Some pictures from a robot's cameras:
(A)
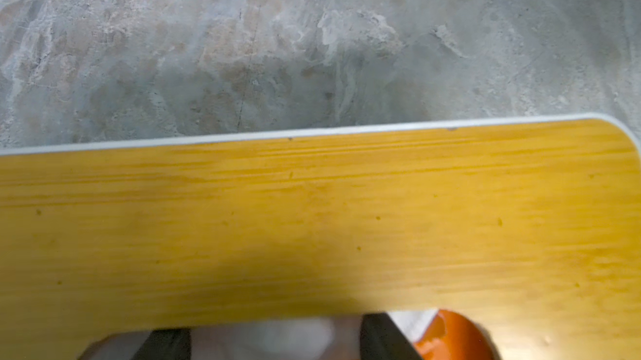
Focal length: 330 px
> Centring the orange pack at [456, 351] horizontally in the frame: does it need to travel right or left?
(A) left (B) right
(A)
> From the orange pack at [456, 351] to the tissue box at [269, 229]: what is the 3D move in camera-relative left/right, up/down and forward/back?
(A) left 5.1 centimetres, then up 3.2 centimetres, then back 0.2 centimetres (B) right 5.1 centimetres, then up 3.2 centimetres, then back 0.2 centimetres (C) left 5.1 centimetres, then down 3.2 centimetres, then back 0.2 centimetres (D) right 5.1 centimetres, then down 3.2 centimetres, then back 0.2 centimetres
(A)
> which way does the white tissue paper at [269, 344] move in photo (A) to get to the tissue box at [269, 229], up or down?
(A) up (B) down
(A)
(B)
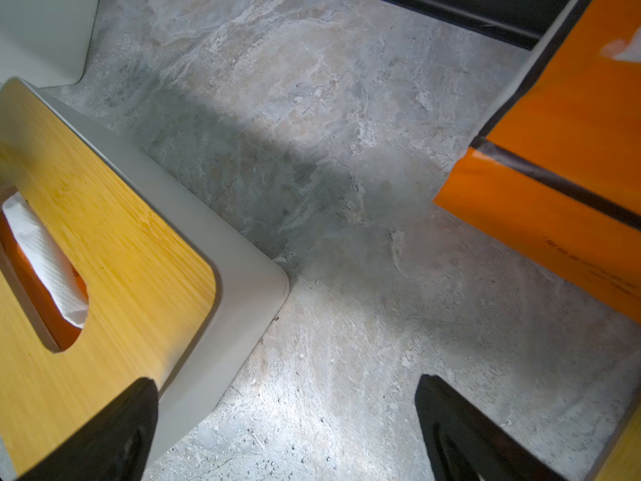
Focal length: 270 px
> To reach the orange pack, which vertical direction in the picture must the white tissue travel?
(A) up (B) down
(A)
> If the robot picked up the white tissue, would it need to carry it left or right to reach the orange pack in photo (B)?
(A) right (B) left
(A)
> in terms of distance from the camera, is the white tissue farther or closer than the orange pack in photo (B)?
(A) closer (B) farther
(B)
